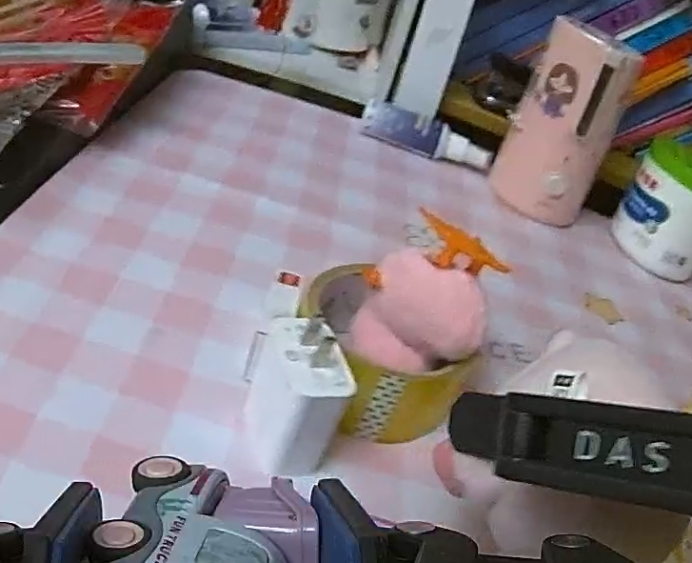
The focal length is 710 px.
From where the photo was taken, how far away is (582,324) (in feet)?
1.599

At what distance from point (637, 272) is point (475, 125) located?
0.206m

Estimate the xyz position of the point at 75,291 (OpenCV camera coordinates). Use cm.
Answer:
(-13.6, 0.5, 34.2)

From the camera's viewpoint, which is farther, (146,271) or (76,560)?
(146,271)

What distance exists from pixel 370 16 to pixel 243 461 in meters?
0.625

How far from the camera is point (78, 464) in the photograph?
0.856 feet

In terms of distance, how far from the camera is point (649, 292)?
574mm

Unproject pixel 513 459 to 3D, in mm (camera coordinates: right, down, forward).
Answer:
(44, 44, 175)

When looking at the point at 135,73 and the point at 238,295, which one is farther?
the point at 135,73

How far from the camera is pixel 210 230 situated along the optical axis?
428 millimetres

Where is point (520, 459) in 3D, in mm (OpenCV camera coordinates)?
(46, 44, 174)

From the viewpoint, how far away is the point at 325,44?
0.793 m

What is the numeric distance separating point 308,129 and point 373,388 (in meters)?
0.346

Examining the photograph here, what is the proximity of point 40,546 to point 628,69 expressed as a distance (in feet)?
1.829

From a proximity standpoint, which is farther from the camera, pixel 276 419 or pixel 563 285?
pixel 563 285

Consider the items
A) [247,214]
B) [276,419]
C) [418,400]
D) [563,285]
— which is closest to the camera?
[276,419]

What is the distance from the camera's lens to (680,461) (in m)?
0.149

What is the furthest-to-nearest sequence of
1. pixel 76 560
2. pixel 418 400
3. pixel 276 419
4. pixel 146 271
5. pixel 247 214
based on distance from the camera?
pixel 247 214, pixel 146 271, pixel 418 400, pixel 276 419, pixel 76 560

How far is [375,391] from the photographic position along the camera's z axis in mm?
309

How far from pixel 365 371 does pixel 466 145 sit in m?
0.374

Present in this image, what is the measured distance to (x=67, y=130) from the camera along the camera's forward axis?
432 mm

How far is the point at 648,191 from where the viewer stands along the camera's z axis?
1.934 feet

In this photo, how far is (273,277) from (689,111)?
546 mm
